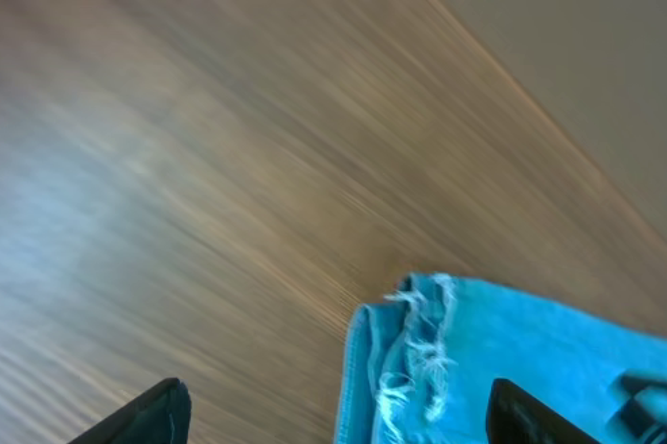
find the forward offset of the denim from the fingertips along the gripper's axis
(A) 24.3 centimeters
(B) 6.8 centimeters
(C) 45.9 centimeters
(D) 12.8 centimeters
A
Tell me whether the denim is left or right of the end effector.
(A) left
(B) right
B
